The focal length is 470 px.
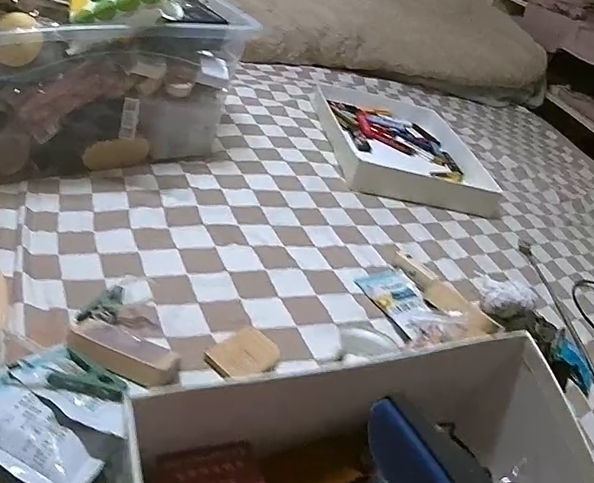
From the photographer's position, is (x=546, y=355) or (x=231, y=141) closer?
(x=546, y=355)

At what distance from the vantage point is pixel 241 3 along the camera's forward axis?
1008 mm

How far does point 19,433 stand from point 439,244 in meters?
0.545

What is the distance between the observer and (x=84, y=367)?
0.277 m

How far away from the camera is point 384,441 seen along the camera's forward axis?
10.8 centimetres

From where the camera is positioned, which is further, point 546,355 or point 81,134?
point 81,134

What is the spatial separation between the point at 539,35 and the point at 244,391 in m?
1.644

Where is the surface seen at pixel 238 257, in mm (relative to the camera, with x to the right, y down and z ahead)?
(-60, 16, 479)

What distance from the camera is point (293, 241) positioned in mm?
529

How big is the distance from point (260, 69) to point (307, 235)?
1.940 feet

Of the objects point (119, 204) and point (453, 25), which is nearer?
point (119, 204)

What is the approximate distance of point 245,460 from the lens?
240mm

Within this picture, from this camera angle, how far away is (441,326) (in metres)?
0.450

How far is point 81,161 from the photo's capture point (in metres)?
0.534

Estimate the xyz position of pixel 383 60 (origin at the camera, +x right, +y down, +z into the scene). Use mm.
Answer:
(241, -454, 1126)

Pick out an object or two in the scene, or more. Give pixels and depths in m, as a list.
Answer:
- checkered bedspread (213, 229): 0.506 m
- white cardboard box (327, 374): 0.225 m
- wooden-backed brush (125, 347): 0.306 m
- printed foil pouch (30, 431): 0.228 m

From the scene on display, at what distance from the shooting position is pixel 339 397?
0.246 m

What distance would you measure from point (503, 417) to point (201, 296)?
28.2 cm
